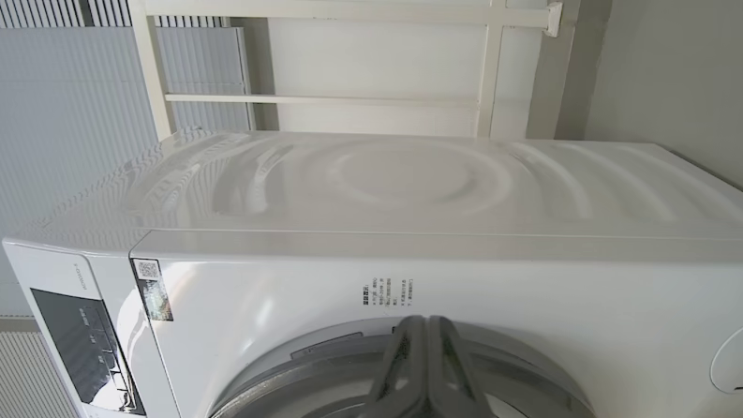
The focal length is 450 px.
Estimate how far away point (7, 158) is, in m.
1.176
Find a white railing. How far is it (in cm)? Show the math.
Location: (494, 17)
Opposite edges: (133, 28), (557, 28)
Span in pixels = 557 - 133 = 424 px
True span ≈ 89.8 cm
Distance = focal length × true span / span in pixels = 450 × 89.8 / 424 = 95.3 cm
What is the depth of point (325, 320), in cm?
40.9
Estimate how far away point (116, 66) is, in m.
1.077
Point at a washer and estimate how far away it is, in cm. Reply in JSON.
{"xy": [223, 276], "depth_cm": 38.3}
